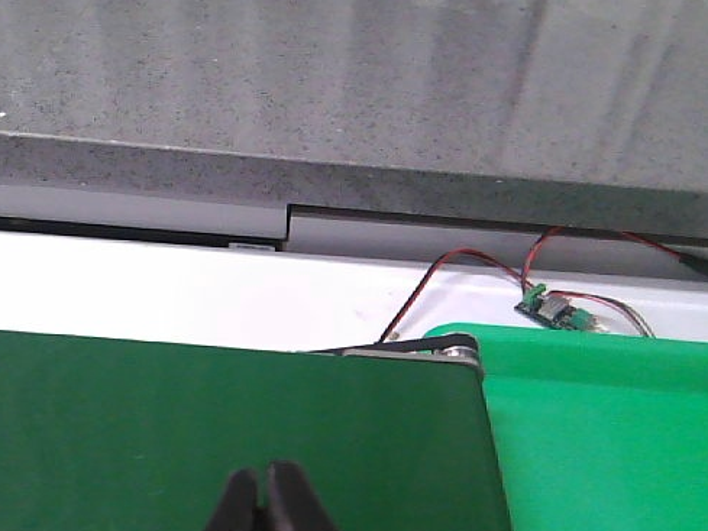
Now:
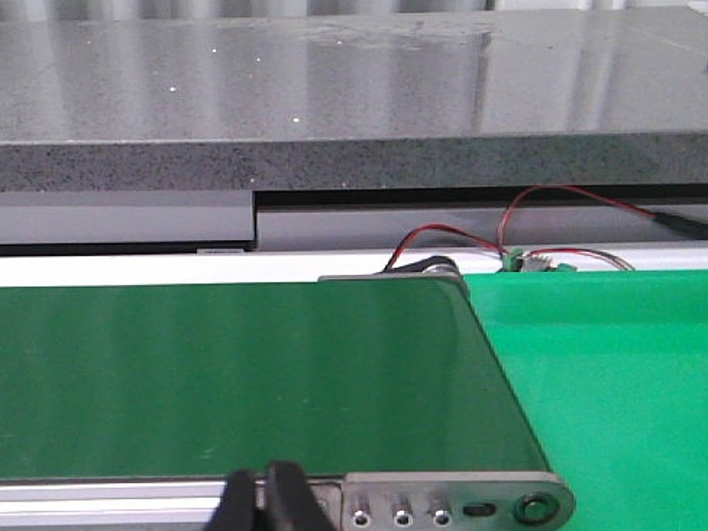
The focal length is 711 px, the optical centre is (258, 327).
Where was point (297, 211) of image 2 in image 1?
[330, 220]
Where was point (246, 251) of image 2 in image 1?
[277, 250]
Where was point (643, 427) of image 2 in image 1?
[622, 513]
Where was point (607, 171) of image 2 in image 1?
[641, 220]
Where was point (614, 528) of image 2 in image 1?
out of view
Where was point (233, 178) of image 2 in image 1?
[271, 191]
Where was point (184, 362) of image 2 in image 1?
[216, 449]
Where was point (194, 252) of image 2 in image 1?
[226, 246]
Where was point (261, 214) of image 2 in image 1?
[295, 218]
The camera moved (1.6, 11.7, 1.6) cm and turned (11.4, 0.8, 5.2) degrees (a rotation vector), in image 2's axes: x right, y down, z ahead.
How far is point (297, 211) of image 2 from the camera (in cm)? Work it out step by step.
Same point in image 1: (330, 220)
Lens distortion: small
Corrected for the turn = (330, 220) rotated by (-11.4, -0.8, -5.2) degrees = (316, 357)
Shift in y = 357 − 211 = 146 px
Pixels from centre = 357 − 327 = 30 px
Depth = (focal length × move down − pixels from centre × move ahead) / shift = (711 × 11.7 − 30 × 1.6) / 146 = (8318.7 − 48) / 146 = 8270.7 / 146 = 56.6 cm
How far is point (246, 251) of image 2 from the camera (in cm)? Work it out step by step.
Same point in image 1: (277, 250)
Lens distortion: small
Corrected for the turn = (277, 250) rotated by (-11.4, -0.8, -5.2) degrees = (266, 391)
Shift in y = 391 − 251 = 140 px
Pixels from centre = 391 − 327 = 64 px
Depth = (focal length × move down − pixels from centre × move ahead) / shift = (711 × 11.7 − 64 × 1.6) / 140 = (8318.7 − 102.4) / 140 = 8216.3 / 140 = 58.7 cm
